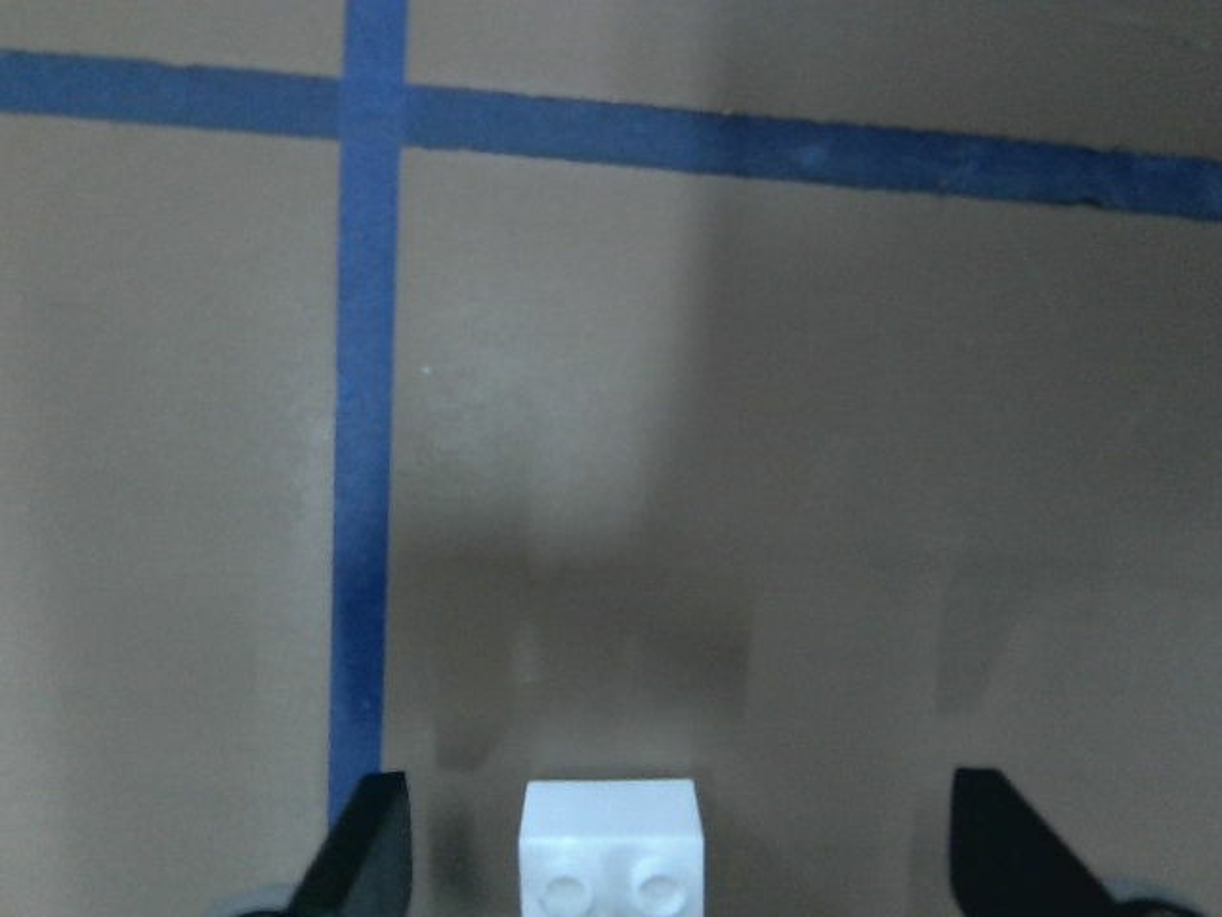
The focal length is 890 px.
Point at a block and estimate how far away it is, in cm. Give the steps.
Location: (608, 849)
Opposite edges: (520, 848), (703, 848)
Size in pixels = 703 - 520 = 183 px
Physical size ≈ 3.2 cm
Depth = focal length × physical size / size in pixels = 890 × 3.2 / 183 = 15.6 cm
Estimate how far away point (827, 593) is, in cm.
16.5
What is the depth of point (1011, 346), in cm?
15.6
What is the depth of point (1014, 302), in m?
0.155
